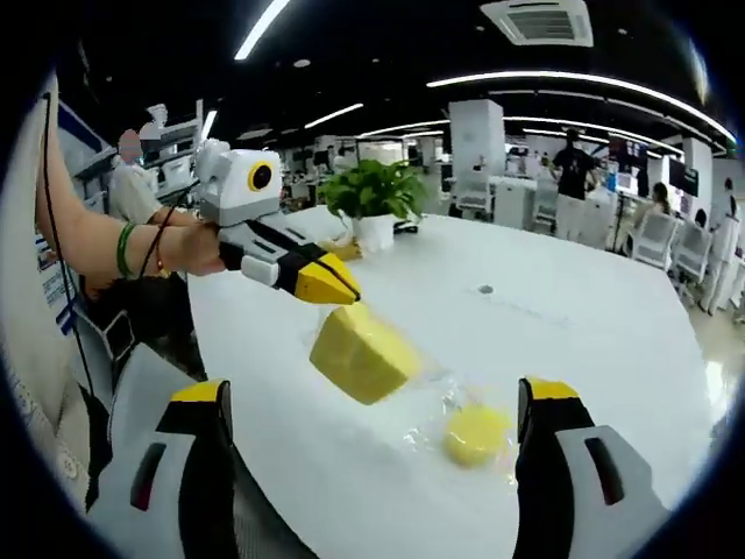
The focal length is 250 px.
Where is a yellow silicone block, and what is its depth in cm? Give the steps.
Location: (362, 349)
Edge pixels: (324, 321), (400, 388)
Span in the image = √((400 − 324)² + (388 − 321)²) = 101 px
Physical span ≈ 8.6 cm
Distance from the camera = focal length × physical span ÷ span in the image = 250 × 8.6 ÷ 101 = 21.3 cm
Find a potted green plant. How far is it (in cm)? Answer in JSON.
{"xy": [373, 198], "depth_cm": 75.4}
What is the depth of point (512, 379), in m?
0.318
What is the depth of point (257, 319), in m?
0.554
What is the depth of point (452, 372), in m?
0.358
